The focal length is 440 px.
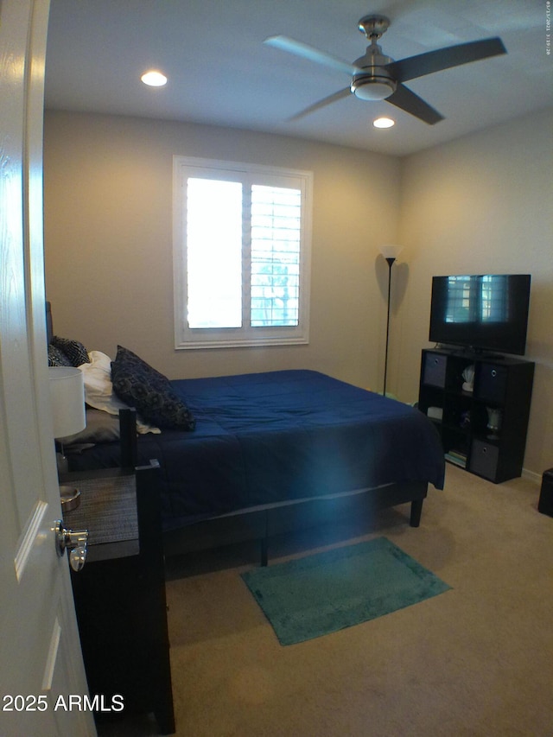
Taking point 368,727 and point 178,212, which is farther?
point 178,212

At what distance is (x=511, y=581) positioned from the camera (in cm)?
231

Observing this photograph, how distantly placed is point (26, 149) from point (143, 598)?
1.31 m

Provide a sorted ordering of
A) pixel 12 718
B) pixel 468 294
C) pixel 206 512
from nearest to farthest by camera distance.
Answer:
pixel 12 718
pixel 206 512
pixel 468 294

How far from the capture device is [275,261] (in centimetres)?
428

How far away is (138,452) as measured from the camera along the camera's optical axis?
82.2 inches

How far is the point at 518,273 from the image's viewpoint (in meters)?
3.59

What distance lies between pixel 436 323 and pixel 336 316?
104 centimetres

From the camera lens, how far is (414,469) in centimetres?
266

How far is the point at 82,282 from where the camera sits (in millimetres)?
3697

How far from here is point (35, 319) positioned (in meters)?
0.82

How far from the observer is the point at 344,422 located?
2.56 meters

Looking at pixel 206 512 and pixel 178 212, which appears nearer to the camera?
pixel 206 512

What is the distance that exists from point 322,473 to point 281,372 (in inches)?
71.8

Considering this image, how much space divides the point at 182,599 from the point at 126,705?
27.3 inches

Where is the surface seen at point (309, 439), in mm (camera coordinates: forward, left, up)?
(2406, -181, -385)

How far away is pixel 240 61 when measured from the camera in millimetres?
2723

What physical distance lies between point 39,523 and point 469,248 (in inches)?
163

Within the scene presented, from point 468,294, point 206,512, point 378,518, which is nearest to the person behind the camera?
point 206,512

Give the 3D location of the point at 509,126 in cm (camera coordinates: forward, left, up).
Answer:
(358, -188, 196)

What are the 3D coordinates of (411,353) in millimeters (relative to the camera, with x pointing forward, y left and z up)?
(4766, -1457, 158)

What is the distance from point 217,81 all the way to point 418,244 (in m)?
2.55

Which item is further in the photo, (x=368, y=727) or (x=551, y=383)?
(x=551, y=383)
